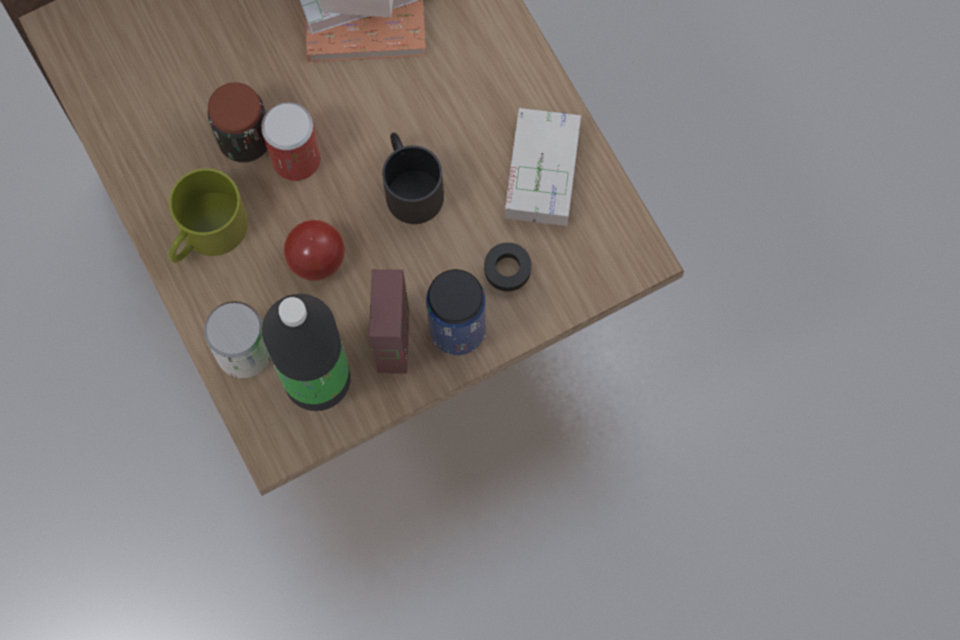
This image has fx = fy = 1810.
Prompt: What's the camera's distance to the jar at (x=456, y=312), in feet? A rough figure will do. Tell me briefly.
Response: 7 feet from the camera.

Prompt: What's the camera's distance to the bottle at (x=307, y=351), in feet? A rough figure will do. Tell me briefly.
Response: 7 feet from the camera.

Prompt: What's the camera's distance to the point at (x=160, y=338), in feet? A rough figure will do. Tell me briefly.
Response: 10 feet from the camera.

